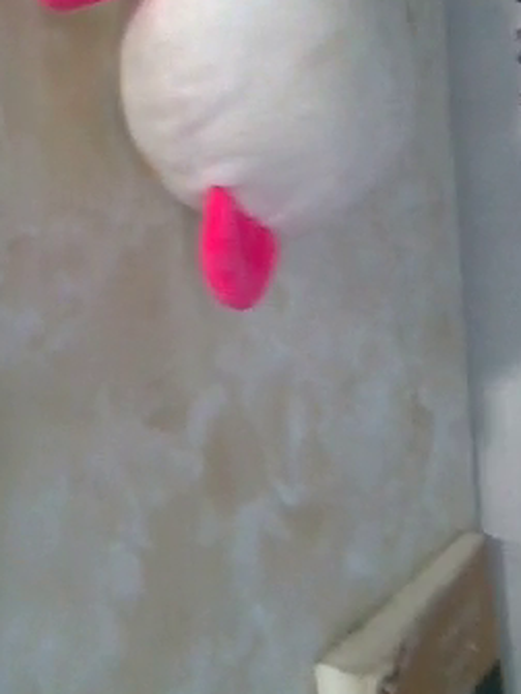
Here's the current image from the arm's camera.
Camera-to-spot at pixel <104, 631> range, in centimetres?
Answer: 27.0 centimetres
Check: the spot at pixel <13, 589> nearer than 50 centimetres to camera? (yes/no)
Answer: Yes
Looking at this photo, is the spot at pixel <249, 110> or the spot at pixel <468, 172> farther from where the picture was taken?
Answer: The spot at pixel <468, 172>
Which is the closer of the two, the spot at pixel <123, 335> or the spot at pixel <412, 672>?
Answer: The spot at pixel <123, 335>
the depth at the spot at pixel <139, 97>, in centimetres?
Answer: 22.7 centimetres
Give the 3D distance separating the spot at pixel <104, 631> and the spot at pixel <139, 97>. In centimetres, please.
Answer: 16.6 centimetres
